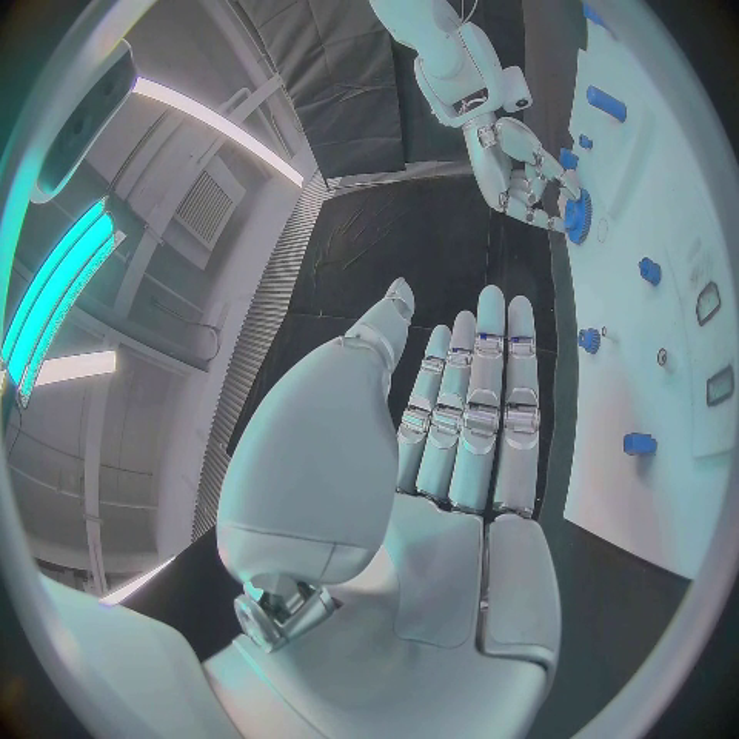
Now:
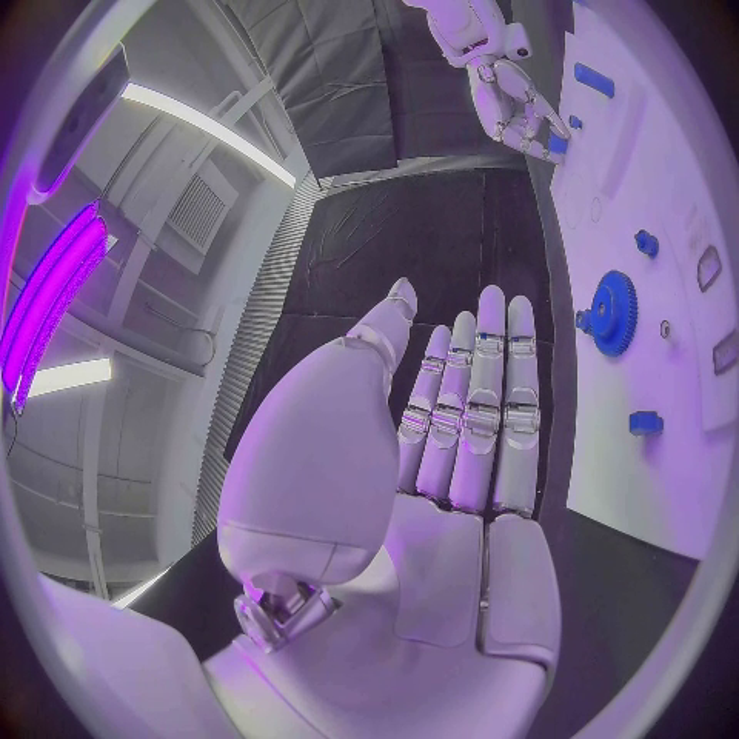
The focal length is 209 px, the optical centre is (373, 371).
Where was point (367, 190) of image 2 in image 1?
[374, 192]
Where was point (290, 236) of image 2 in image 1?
[296, 235]
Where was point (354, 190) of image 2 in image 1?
[362, 191]
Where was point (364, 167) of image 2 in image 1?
[371, 168]
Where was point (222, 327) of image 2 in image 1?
[227, 323]
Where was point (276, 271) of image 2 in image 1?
[282, 270]
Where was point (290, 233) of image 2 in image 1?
[296, 232]
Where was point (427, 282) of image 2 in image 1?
[432, 285]
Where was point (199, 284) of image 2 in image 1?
[205, 279]
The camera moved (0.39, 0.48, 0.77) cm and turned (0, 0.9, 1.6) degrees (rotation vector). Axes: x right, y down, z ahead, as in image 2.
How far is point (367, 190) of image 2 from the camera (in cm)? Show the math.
Match in image 1: (374, 192)
Lens distortion: too large to triangulate
Estimated depth ≈ 110.4 cm
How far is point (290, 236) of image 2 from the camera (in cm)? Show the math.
Match in image 1: (296, 235)
Lens distortion: too large to triangulate
Estimated depth ≈ 134.3 cm
